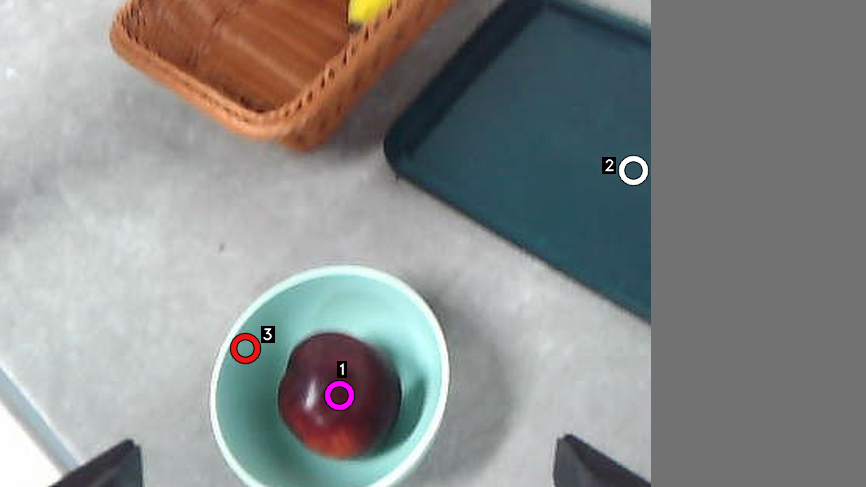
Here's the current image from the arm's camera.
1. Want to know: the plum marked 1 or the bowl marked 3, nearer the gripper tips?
closer: the plum
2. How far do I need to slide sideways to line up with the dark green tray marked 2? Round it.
16 centimetres to the right to line up with the dark green tray marked 2.
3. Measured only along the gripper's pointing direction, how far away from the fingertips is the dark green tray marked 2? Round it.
29 centimetres or so.
